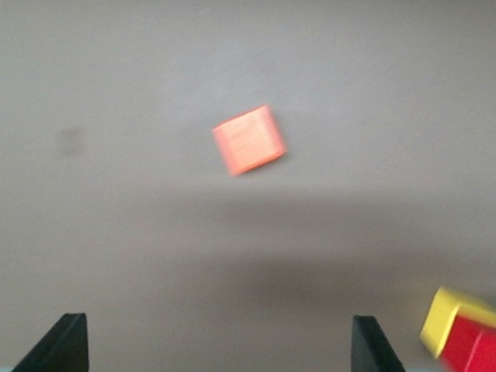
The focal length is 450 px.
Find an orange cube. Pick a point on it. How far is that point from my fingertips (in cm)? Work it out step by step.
Where the fingertips would meet: at (221, 325), depth: about 16.4 cm
Orange cube: at (249, 138), depth: about 42.0 cm
Forward = object depth - fingertip depth = 42.0 - 16.4 = 25.6 cm
Right of the fingertips: about 1.1 cm
Down from the fingertips: about -7.8 cm
Straight-line distance = sqrt(forward^2 + right^2 + down^2) = sqrt(25.6^2 + 1.1^2 + (-7.8)^2) = 26.8 cm
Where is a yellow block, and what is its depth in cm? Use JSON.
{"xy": [453, 316], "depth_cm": 41.9}
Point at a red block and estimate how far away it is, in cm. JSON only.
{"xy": [489, 357], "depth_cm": 36.9}
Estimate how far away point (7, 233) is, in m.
0.48
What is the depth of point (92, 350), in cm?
48.4
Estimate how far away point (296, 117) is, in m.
0.46
